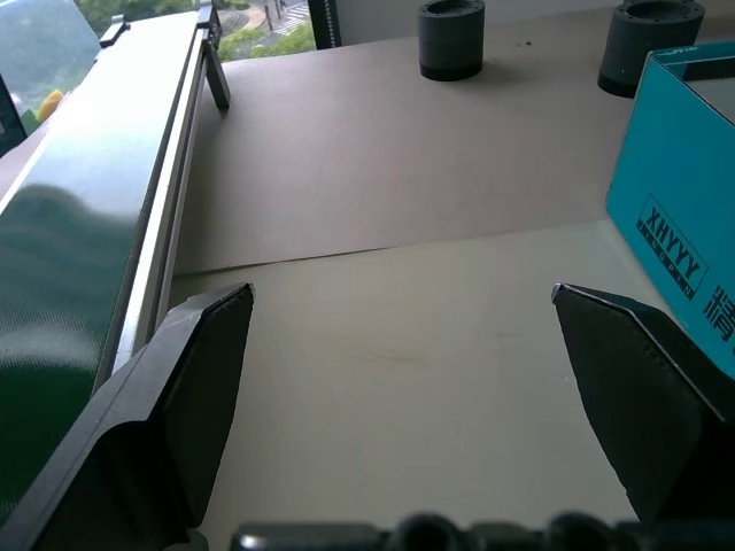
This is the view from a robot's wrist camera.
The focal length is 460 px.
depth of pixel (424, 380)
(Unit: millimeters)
About 208 mm from the camera.

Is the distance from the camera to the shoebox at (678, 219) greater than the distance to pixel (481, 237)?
No.

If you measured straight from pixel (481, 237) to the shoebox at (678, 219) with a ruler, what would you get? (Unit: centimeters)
Around 10.1 cm, point to point.

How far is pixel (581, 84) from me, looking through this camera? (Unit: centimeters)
It's about 40.7 cm away.

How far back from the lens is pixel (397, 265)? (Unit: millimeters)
265 mm or so.

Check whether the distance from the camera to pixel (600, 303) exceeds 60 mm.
Yes.

